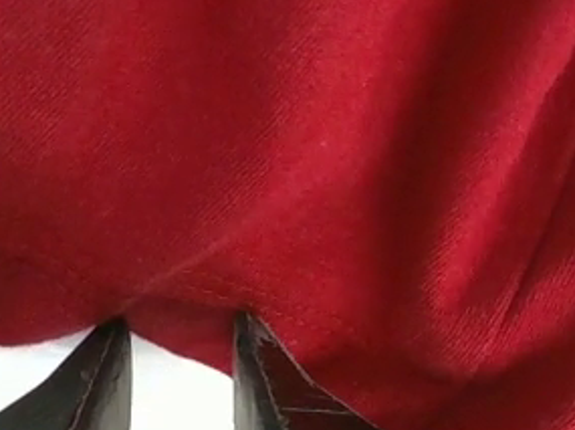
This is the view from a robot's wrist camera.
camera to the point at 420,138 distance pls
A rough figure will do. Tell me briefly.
About 5 inches.

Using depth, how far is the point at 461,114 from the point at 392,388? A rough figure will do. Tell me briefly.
That's roughly 2 inches.

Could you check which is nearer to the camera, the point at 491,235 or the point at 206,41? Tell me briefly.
The point at 206,41, by the look of it.

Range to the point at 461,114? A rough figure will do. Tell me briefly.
Around 5 inches.

